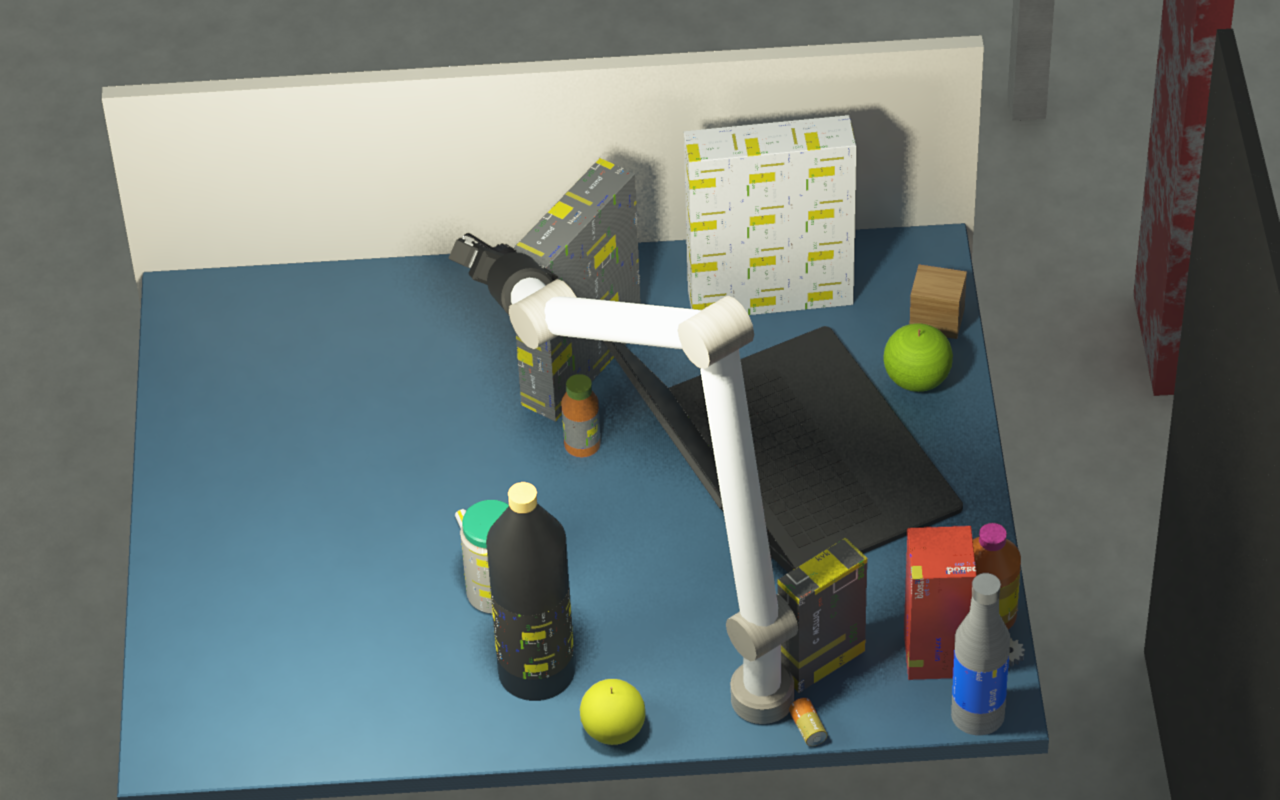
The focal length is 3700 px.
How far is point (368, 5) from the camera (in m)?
6.388
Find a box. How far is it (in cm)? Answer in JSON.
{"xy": [936, 597], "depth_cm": 409.3}
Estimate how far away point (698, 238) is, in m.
4.481
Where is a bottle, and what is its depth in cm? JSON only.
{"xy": [530, 598], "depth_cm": 406.1}
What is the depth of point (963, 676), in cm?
408.2
